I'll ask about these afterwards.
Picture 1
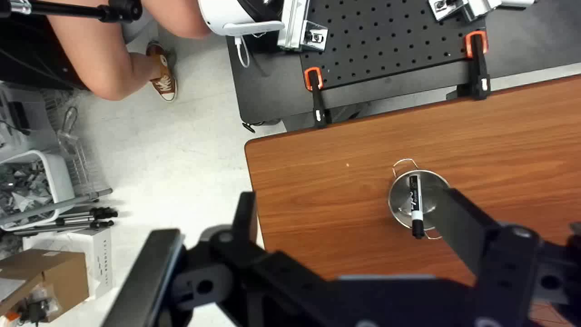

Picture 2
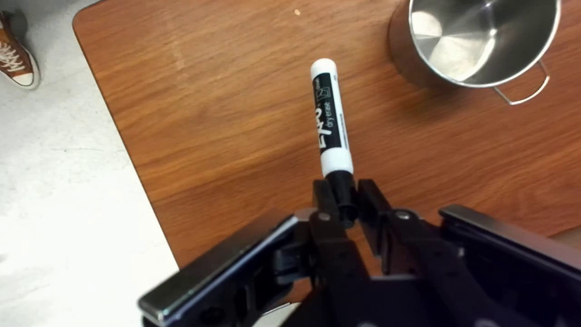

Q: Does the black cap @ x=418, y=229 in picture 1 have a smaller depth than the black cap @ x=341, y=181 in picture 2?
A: no
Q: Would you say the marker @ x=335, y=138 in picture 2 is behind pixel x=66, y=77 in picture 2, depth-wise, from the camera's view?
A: no
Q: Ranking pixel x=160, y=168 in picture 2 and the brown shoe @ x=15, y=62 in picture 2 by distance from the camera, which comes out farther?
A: the brown shoe @ x=15, y=62 in picture 2
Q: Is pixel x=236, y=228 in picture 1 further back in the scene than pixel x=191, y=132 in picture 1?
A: no
